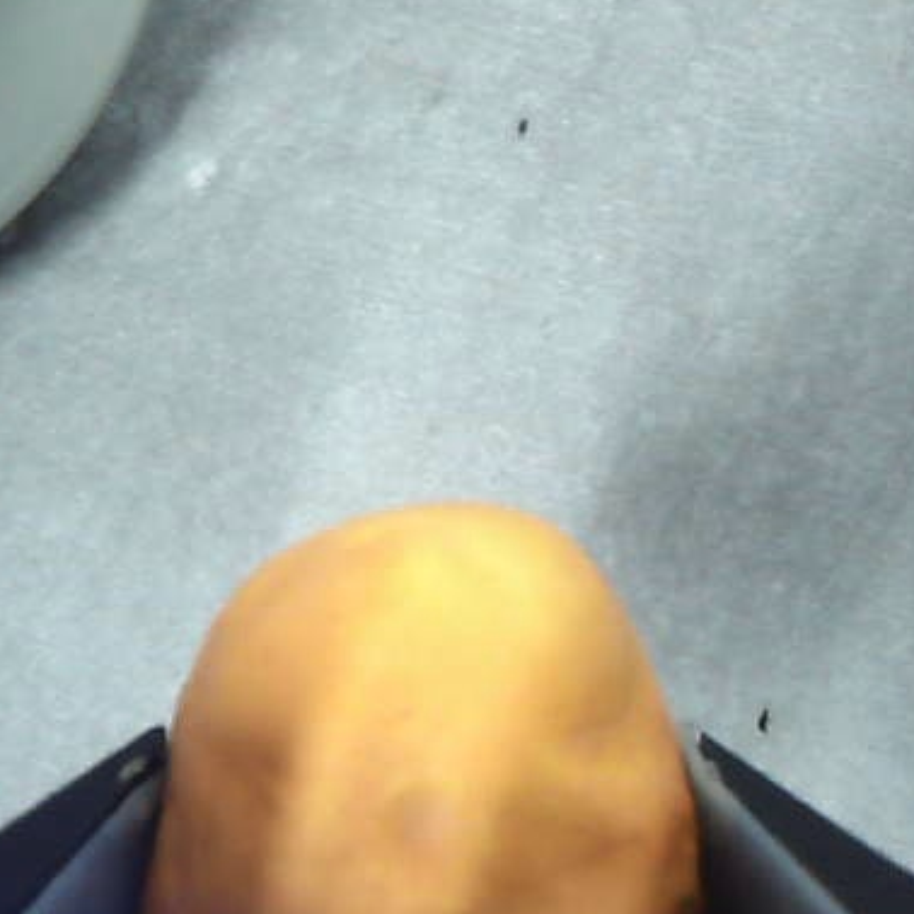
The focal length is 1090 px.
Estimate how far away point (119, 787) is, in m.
0.110
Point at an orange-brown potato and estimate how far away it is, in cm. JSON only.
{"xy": [429, 813], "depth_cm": 9.0}
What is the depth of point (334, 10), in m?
0.298
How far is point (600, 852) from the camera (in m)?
0.097
